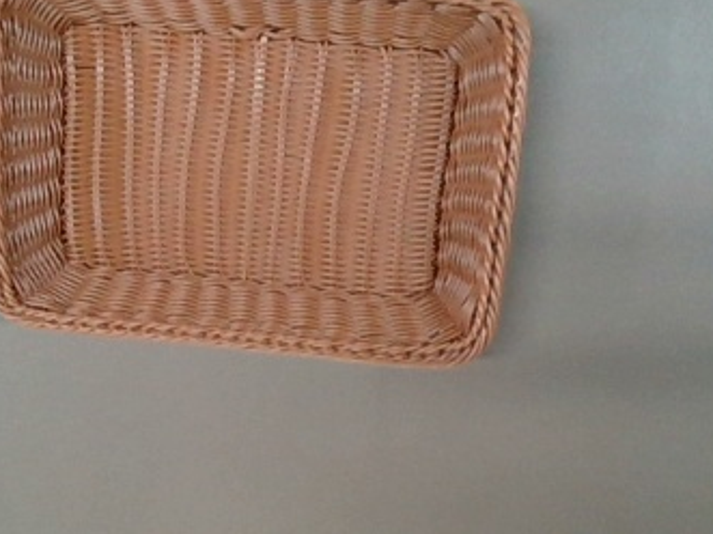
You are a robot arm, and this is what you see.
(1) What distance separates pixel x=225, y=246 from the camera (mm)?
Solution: 607 millimetres
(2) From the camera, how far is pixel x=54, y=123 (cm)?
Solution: 58.3 centimetres
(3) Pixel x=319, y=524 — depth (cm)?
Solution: 64.3 centimetres
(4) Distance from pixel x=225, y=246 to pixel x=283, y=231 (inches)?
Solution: 1.7 inches
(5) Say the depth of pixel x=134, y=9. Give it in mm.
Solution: 561 millimetres
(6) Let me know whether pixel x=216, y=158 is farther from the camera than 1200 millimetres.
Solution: no
